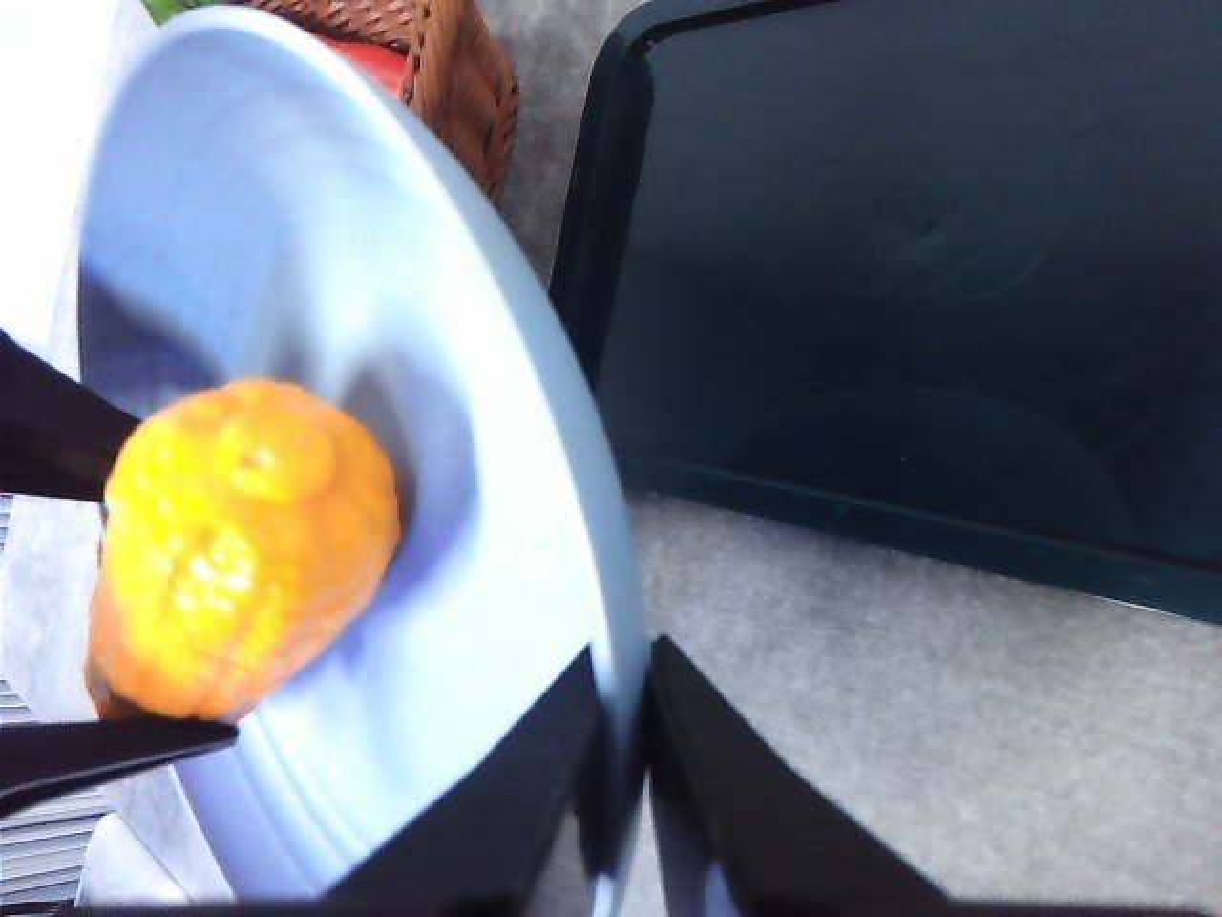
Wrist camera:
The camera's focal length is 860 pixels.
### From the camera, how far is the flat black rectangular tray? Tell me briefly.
Depth: 233 millimetres.

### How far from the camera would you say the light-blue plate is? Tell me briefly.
161 millimetres from the camera.

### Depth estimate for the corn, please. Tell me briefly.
It's about 137 millimetres away.

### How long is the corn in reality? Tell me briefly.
Probably 69 millimetres.

